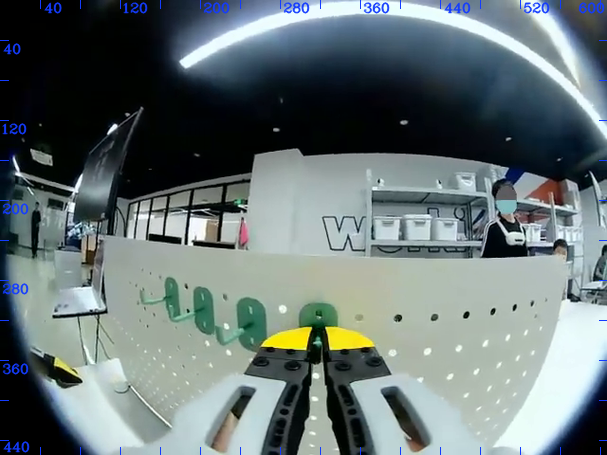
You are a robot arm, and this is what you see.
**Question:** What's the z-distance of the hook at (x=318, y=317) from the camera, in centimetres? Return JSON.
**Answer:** {"estimate_cm": 12.4}

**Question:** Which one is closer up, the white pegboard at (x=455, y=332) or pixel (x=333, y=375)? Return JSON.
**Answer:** {"estimate": "pixel (x=333, y=375)"}

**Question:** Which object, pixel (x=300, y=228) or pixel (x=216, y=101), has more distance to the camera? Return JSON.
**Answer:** {"estimate": "pixel (x=300, y=228)"}

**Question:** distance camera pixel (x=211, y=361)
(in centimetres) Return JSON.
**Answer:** {"estimate_cm": 14.3}

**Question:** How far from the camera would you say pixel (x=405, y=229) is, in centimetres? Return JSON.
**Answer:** {"estimate_cm": 191.6}

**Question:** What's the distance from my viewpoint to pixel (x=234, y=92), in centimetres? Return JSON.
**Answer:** {"estimate_cm": 169.9}

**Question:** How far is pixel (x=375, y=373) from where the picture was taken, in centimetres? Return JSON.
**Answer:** {"estimate_cm": 6.3}

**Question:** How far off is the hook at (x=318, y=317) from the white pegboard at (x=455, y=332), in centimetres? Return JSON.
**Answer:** {"estimate_cm": 9.9}

